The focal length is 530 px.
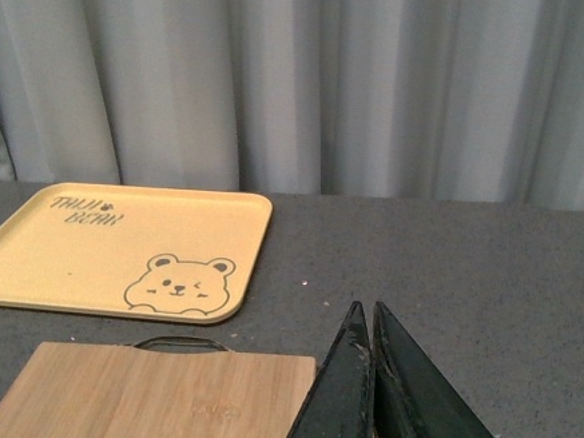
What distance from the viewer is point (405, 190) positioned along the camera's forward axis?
0.720 metres

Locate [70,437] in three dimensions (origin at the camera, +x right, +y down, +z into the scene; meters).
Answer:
(-0.158, 0.155, 0.389)

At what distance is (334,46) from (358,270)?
0.276 metres

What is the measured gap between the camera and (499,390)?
432 mm

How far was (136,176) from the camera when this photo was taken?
73.3 cm

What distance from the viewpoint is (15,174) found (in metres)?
0.758

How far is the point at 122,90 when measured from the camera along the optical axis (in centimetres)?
66.2

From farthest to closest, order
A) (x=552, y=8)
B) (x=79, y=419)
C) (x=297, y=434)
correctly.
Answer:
(x=552, y=8) > (x=79, y=419) > (x=297, y=434)

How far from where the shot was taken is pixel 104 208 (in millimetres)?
681

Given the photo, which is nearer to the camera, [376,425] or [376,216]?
[376,425]

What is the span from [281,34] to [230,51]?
0.228 ft

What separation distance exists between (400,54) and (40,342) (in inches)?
18.76

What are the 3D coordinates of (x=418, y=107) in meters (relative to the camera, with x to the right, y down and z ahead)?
(0.160, -0.141, 0.661)

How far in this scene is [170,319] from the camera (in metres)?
0.501

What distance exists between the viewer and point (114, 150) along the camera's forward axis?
720mm

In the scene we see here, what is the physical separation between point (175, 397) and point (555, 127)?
55.1 cm

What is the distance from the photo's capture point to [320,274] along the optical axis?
0.566 meters

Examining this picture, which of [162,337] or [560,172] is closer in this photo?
[162,337]

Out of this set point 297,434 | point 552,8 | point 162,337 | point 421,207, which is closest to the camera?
point 297,434

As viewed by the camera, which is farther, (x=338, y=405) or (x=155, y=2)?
(x=155, y=2)

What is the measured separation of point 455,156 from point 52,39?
1.672ft

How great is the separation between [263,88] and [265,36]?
0.213 ft

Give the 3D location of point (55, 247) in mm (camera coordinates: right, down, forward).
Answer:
(-268, 32, 613)
